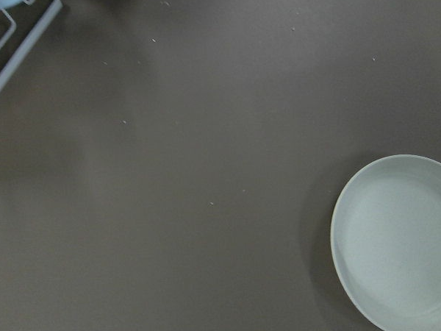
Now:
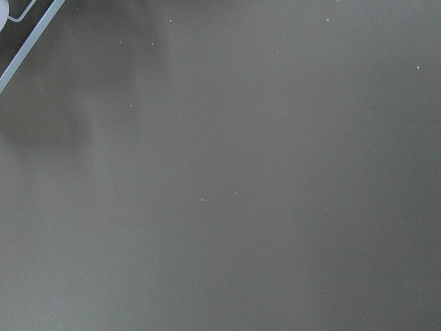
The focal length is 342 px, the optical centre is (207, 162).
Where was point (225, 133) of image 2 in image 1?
[223, 135]
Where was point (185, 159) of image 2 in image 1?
[189, 166]
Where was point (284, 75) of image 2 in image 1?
[266, 77]
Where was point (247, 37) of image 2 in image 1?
[227, 48]
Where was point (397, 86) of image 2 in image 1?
[362, 76]
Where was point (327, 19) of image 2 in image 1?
[292, 28]
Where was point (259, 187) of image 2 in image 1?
[266, 181]
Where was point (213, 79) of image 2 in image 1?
[203, 87]
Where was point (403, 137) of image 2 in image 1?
[379, 117]
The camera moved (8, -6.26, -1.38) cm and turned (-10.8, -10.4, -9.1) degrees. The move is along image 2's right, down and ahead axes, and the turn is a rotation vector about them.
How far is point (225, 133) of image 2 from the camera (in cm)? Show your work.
Same point in image 1: (223, 135)
Lens distortion: small
Without the rotation = (223, 135) rotated by (10.8, 10.4, 9.1) degrees = (298, 75)
Parallax in x = 298 - 225 = 73 px
Pixels from centre = 298 - 207 = 91 px
Depth = (focal length * move right - pixels from centre * move ahead) / parallax = (342 * 8 - 91 * (-1.38)) / 73 = (2736 - (-125.58)) / 73 = 2861.58 / 73 = 39.2 cm
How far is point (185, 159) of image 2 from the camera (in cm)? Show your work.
Same point in image 1: (189, 166)
Lens distortion: small
Without the rotation = (189, 166) rotated by (10.8, 10.4, 9.1) degrees = (256, 103)
Parallax in x = 256 - 185 = 71 px
Pixels from centre = 256 - 207 = 49 px
Depth = (focal length * move right - pixels from centre * move ahead) / parallax = (342 * 8 - 49 * (-1.38)) / 71 = (2736 - (-67.62)) / 71 = 2803.62 / 71 = 39.5 cm
